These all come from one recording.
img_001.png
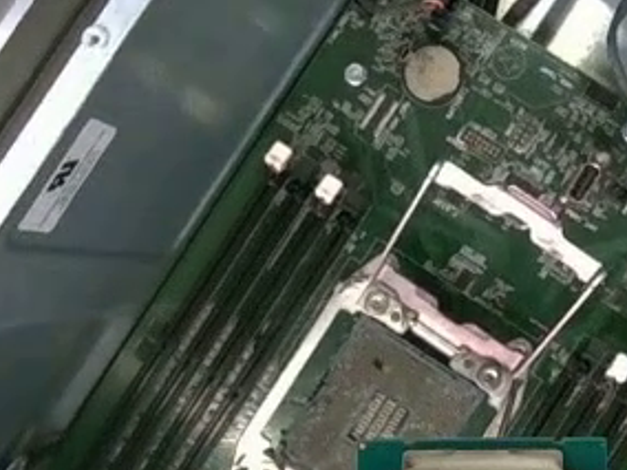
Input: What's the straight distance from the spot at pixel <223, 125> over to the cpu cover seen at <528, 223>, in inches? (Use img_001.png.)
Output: 4.3in
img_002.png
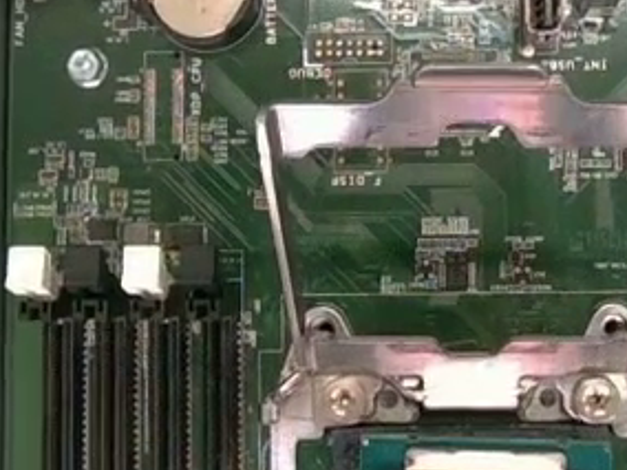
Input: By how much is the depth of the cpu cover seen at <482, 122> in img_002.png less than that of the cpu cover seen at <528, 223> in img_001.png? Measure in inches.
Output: 5.3in
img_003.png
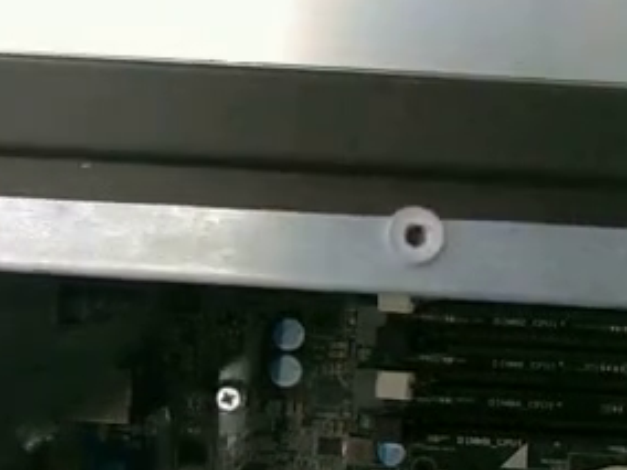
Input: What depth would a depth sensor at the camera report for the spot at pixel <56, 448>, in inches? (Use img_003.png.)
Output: 8.2in
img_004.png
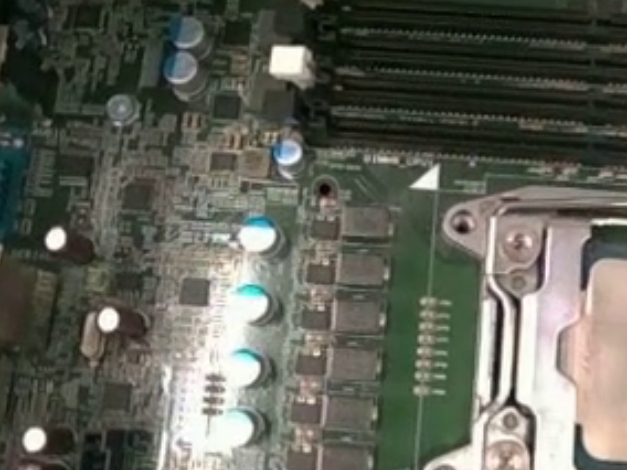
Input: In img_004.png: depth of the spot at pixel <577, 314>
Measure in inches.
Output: 7.2in
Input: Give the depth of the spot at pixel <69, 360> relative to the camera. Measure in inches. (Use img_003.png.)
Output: 6.1in
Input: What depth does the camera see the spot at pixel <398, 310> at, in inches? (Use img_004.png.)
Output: 7.7in
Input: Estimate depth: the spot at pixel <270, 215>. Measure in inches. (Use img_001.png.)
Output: 12.4in
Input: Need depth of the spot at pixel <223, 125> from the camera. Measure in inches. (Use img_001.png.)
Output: 11.3in
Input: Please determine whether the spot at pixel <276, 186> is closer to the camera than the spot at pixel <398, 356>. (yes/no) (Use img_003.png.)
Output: yes
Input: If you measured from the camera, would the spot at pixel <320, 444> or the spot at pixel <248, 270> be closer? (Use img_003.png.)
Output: the spot at pixel <248, 270>
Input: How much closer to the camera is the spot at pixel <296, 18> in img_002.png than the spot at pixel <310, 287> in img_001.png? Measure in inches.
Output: 5.4in
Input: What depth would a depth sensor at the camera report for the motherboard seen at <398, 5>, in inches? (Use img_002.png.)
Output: 6.7in
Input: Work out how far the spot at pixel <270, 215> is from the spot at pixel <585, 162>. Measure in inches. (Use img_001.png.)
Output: 4.4in
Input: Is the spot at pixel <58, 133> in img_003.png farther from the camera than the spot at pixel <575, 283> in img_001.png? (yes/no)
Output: no
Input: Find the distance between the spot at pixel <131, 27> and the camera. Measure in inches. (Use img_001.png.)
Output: 6.8in
